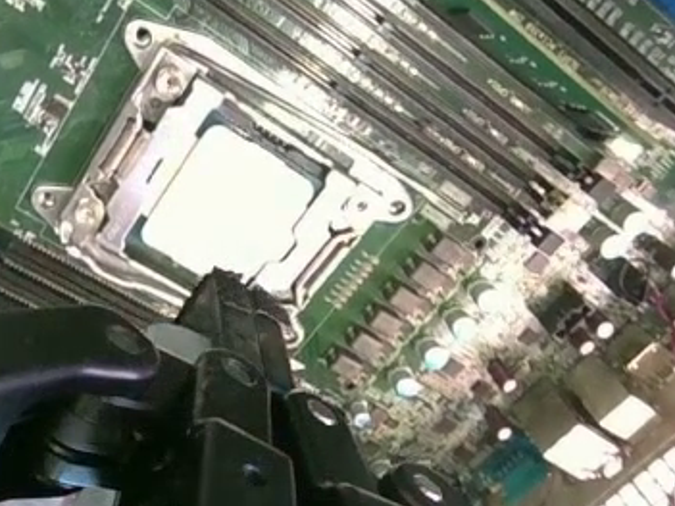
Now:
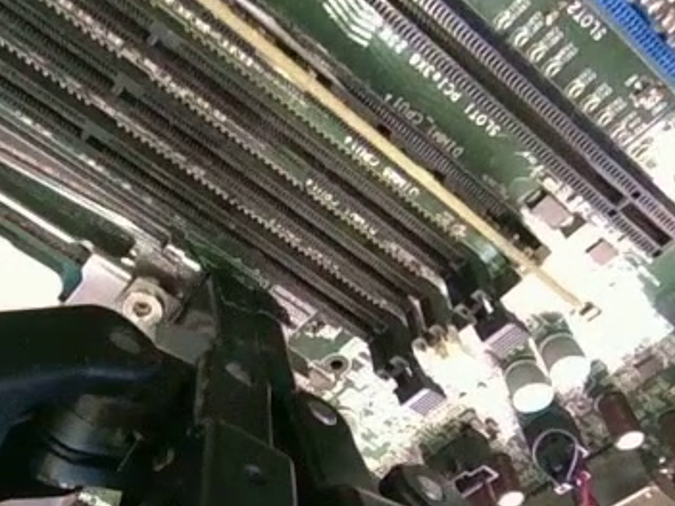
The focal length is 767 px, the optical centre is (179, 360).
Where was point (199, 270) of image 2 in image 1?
[400, 177]
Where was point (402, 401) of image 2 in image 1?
[538, 245]
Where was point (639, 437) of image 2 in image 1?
out of view
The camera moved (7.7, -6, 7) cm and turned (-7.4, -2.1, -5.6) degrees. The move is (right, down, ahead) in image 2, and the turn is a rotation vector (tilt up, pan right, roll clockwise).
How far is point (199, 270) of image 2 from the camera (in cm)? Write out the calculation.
Same point in image 1: (400, 177)
Lens distortion: small
With the camera's turn undone = (400, 177) rotated by (7.4, 2.1, 5.6) degrees = (463, 91)
Parallax in x = 463 - 199 = 264 px
Pixels from centre = 463 - 179 = 284 px
Depth = (focal length * move right - pixels from centre * move ahead) / parallax = (767 * 7.7 - 284 * 7) / 264 = (5905.9 - 1988) / 264 = 3917.9 / 264 = 14.8 cm
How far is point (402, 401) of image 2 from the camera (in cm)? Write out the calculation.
Same point in image 1: (538, 245)
Lens distortion: small
With the camera's turn undone = (538, 245) rotated by (7.4, 2.1, 5.6) degrees = (598, 177)
Parallax in y = 177 - 401 = -224 px
Pixels from centre = 177 - 360 = -183 px
Depth = (focal length * move down - pixels from centre * move ahead) / parallax = (767 * (-6) - (-183) * 7) / (-224) = (-4602 - (-1281)) / (-224) = -3321 / (-224) = 14.8 cm
